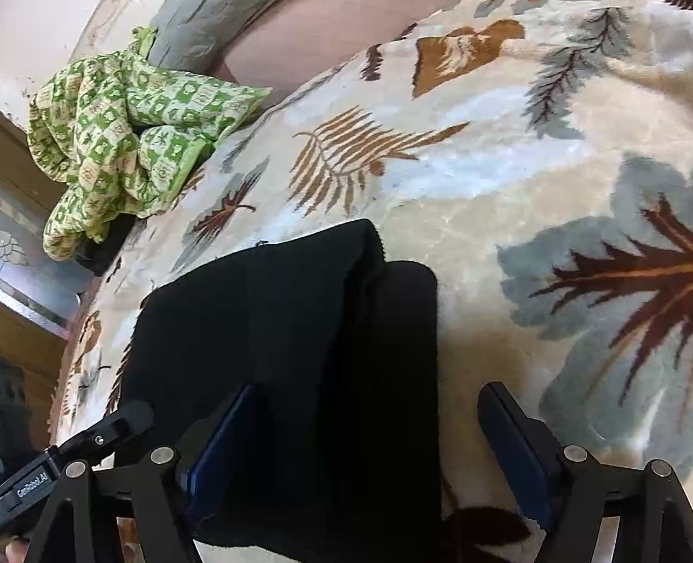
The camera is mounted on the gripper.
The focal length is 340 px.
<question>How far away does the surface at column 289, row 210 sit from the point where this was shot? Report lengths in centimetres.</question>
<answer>26.4 cm.</answer>
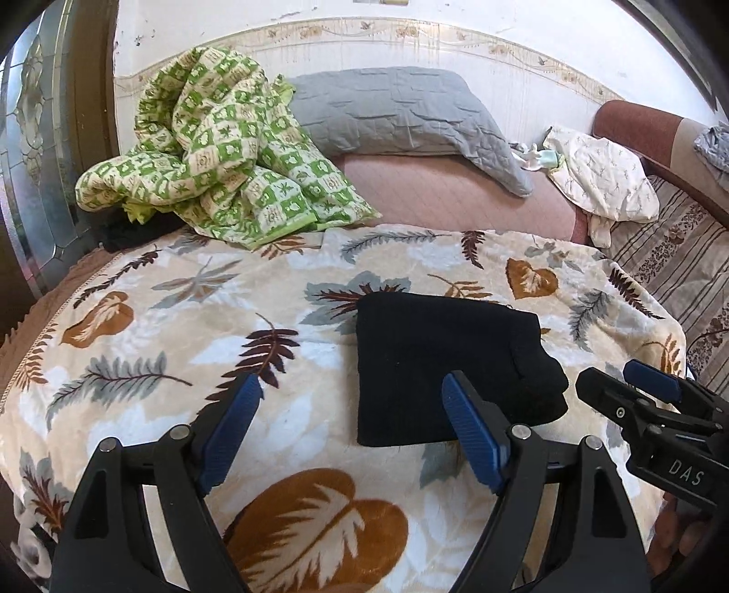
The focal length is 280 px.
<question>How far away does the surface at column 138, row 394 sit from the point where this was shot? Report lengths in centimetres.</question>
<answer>21.3 cm.</answer>
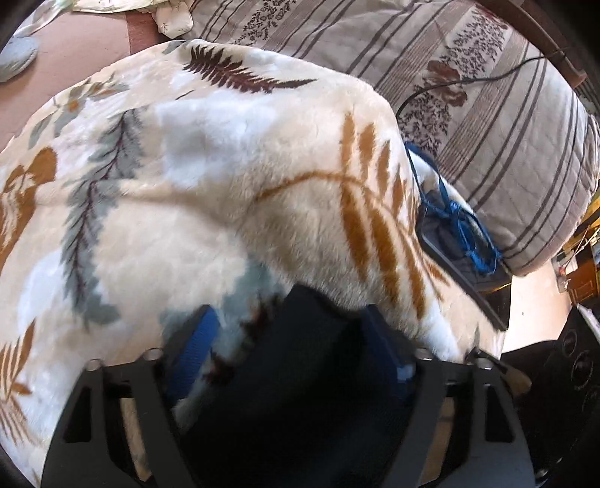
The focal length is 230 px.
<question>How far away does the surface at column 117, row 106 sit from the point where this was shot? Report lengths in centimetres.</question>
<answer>16.4 cm.</answer>
